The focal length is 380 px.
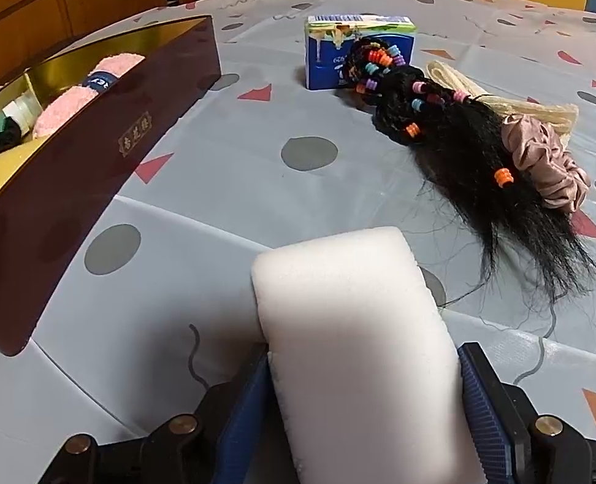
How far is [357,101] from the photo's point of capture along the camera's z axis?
0.787 feet

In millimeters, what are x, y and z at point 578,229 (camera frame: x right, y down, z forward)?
(140, -7, 152)

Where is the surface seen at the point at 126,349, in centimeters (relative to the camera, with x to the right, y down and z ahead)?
(-6.7, 3.9, 13.0)

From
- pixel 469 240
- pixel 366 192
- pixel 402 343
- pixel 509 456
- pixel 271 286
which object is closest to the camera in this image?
pixel 509 456

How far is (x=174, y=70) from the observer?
22.7cm

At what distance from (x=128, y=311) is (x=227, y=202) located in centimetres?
7.0

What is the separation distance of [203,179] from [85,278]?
0.079 metres

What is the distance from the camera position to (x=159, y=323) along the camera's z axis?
13.7 centimetres

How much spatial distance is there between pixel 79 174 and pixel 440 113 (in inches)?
7.20

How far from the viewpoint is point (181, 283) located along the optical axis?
5.88 inches

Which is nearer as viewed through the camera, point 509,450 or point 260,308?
point 509,450

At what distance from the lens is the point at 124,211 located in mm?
184

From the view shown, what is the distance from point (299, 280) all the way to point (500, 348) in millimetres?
76

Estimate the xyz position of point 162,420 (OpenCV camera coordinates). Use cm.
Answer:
(-4.7, 5.8, 11.1)

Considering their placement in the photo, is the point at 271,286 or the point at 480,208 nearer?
the point at 271,286

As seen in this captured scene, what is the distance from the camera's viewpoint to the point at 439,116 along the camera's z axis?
0.175m

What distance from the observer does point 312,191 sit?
18.2 cm

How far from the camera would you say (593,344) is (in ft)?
0.364

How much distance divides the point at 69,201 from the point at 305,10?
1.368 ft

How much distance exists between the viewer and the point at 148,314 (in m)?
0.140

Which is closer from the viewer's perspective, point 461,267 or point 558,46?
point 461,267

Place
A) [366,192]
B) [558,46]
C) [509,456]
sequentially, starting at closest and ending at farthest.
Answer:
1. [509,456]
2. [366,192]
3. [558,46]

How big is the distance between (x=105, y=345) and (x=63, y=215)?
0.067 m
